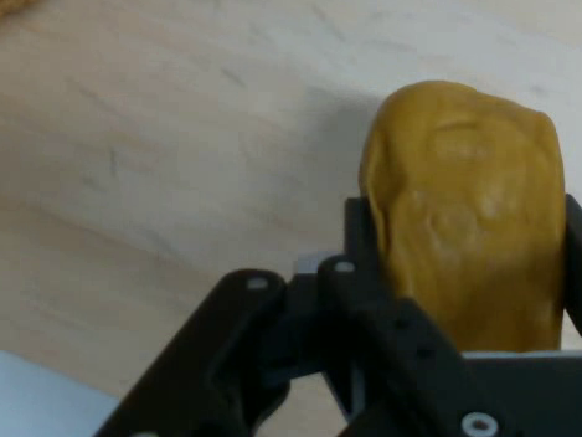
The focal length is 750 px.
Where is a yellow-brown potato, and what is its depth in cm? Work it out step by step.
Location: (463, 169)
Opposite edges: (374, 216), (565, 216)
Span in pixels = 565 − 374 = 191 px
Actual span ≈ 4.3 cm
Distance = focal length × actual span ÷ span in pixels = 750 × 4.3 ÷ 191 = 16.9 cm
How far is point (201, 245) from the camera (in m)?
0.243
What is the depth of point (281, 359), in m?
0.140
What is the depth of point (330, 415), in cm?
23.2
